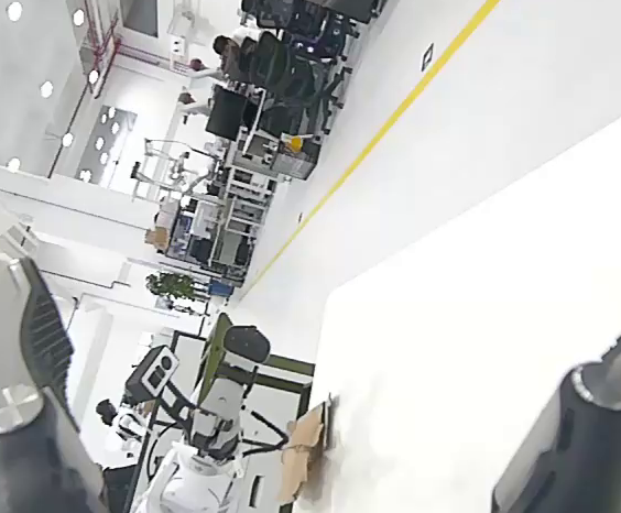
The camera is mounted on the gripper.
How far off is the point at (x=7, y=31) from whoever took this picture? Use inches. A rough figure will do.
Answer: 227 inches
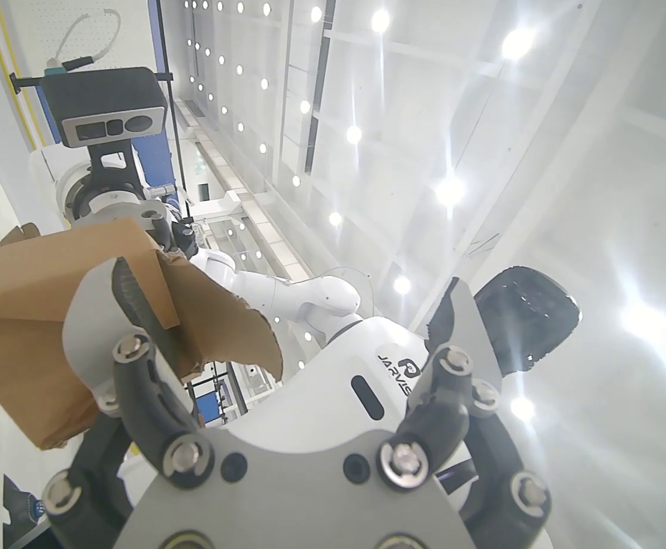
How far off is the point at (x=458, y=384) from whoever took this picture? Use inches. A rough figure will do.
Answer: 3 inches
